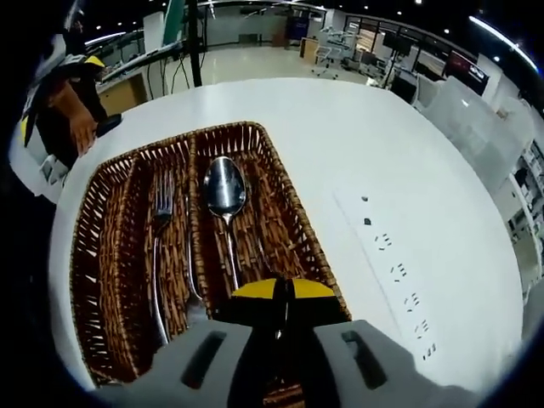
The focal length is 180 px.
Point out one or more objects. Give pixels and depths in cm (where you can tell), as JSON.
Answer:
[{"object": "brown wicker basket", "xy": [292, 212]}, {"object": "spoon", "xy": [223, 191], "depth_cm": 16.7}]

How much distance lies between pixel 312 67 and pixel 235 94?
13.295 ft

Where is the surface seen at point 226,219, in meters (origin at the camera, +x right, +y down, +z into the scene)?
(-0.054, 0.021, 0.170)

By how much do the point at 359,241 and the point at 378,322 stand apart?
0.302 ft

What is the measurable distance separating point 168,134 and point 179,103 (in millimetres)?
151

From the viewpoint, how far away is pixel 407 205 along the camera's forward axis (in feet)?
0.709

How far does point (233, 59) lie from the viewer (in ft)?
11.370

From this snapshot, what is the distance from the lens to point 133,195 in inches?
5.90

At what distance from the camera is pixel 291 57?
3.858 meters

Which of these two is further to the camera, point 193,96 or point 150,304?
point 193,96

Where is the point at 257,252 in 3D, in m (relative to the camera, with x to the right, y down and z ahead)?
(-0.023, 0.050, 0.160)

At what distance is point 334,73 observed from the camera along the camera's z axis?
3155mm

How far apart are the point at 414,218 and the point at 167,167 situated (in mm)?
351

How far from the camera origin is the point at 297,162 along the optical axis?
0.784 ft

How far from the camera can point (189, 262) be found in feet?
0.473

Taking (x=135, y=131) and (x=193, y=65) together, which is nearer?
(x=135, y=131)

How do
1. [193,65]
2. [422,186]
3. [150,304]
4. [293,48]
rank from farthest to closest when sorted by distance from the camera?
[293,48] → [193,65] → [422,186] → [150,304]

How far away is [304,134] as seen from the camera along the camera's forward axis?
0.282 meters
